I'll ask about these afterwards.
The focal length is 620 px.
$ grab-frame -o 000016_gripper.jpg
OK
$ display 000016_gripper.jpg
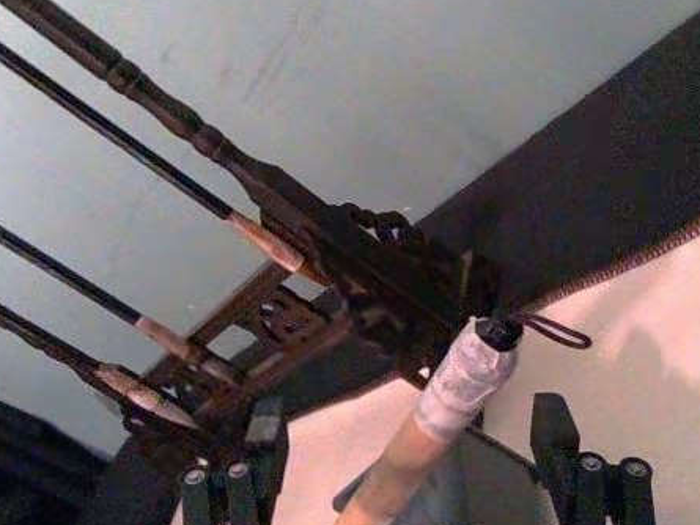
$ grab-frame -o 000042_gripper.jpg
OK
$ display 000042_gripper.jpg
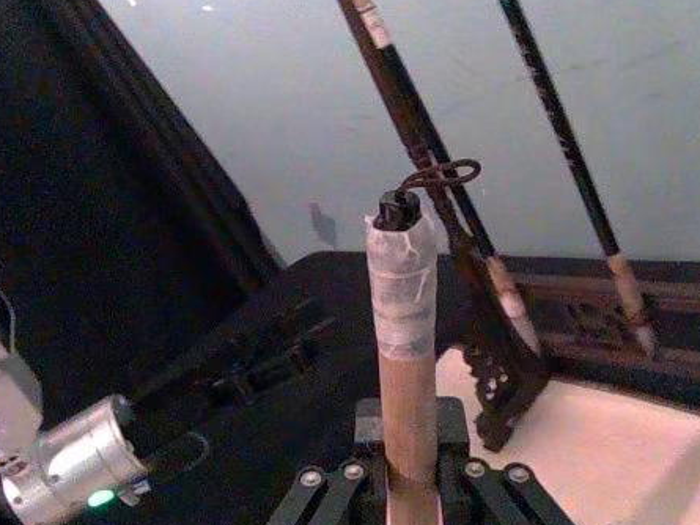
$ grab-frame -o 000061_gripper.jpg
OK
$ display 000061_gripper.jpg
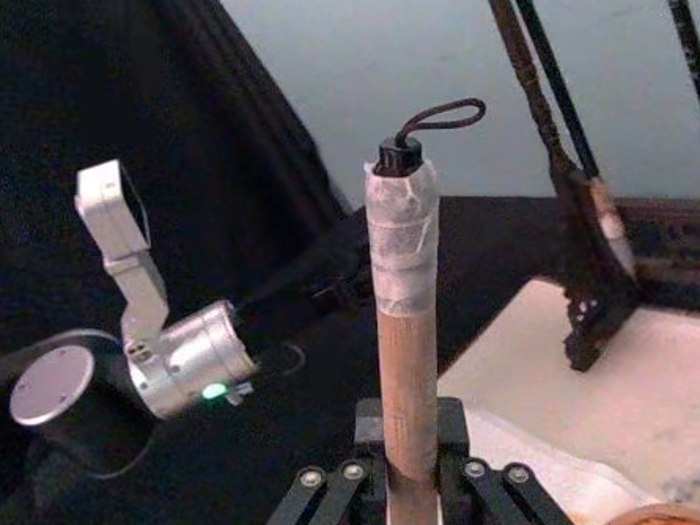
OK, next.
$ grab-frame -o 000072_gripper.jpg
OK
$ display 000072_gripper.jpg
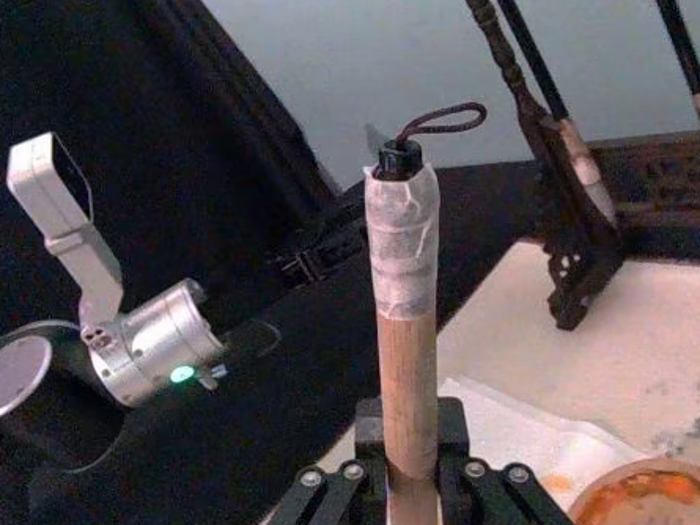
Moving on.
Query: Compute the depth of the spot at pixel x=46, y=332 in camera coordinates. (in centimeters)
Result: about 42.6 centimetres
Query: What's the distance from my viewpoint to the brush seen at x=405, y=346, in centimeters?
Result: about 12.7 centimetres
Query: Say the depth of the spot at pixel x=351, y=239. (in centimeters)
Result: about 38.2 centimetres
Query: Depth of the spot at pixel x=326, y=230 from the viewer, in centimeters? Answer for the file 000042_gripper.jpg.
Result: about 90.5 centimetres
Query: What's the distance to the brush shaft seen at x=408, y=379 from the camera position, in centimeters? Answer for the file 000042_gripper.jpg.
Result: about 13.0 centimetres
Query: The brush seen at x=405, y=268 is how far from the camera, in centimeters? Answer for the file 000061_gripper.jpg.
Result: about 11.5 centimetres
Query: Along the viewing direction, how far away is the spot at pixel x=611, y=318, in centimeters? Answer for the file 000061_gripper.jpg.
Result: about 44.0 centimetres
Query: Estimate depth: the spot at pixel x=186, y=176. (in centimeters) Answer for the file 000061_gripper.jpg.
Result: about 99.1 centimetres
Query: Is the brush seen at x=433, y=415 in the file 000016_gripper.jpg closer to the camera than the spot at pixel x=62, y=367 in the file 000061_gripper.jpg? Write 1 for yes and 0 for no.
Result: 1
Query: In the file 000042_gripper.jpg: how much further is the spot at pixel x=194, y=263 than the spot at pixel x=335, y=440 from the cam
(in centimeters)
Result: about 50.7 centimetres
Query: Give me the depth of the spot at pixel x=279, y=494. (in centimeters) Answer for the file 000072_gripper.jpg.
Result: about 45.6 centimetres
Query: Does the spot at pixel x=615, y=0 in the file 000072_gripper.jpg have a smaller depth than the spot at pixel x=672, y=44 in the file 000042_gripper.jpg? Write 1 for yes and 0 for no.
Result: 0
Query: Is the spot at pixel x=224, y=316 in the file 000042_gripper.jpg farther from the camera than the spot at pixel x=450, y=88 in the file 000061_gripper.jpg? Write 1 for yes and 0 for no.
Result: 1
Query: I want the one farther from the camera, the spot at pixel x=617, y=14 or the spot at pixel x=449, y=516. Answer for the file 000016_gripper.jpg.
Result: the spot at pixel x=617, y=14
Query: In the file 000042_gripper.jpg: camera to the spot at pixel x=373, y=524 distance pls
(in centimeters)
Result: about 14.0 centimetres
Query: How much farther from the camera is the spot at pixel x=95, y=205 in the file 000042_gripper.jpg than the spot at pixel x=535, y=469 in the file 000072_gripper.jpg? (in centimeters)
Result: 61.8 centimetres
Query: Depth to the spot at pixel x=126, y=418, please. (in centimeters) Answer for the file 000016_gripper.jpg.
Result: about 44.2 centimetres
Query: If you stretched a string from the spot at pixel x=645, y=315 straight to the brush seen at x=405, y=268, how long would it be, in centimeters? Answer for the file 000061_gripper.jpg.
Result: about 38.9 centimetres
